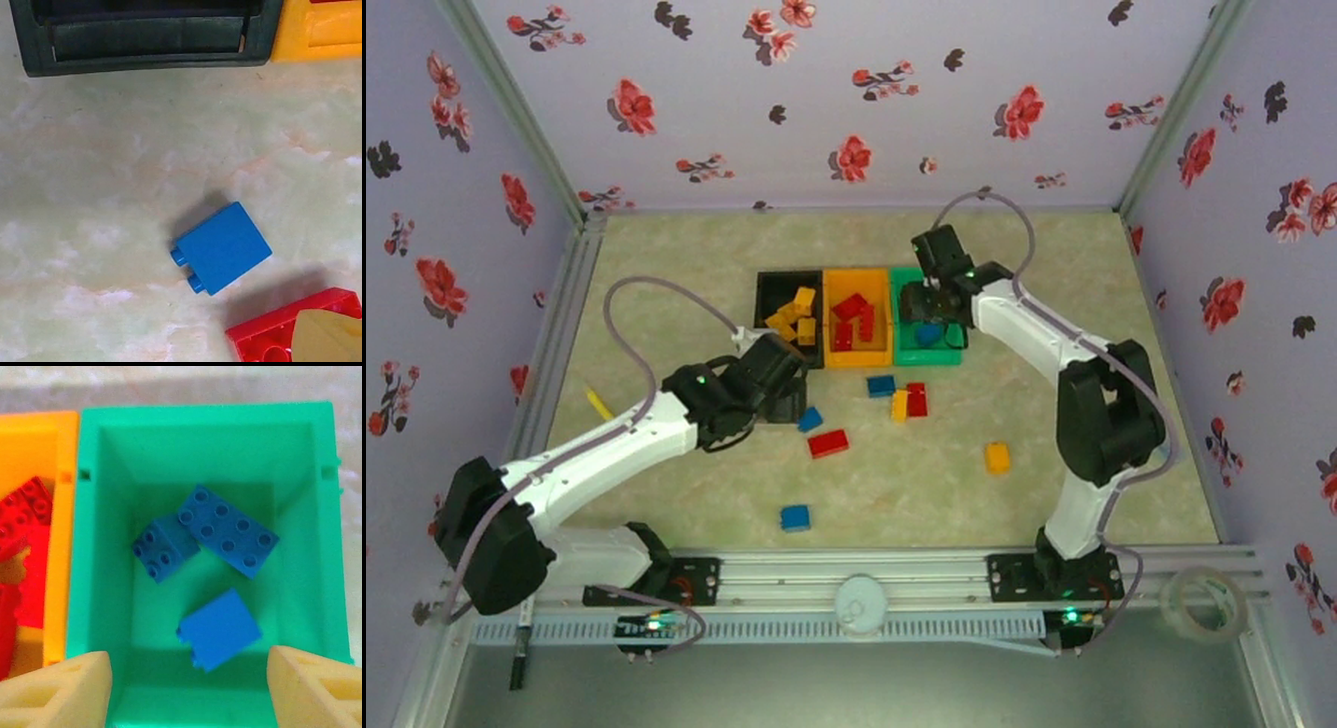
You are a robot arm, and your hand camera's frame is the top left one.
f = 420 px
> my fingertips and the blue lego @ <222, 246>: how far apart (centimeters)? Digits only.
12.2
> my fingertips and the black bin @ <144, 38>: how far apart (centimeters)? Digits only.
13.9
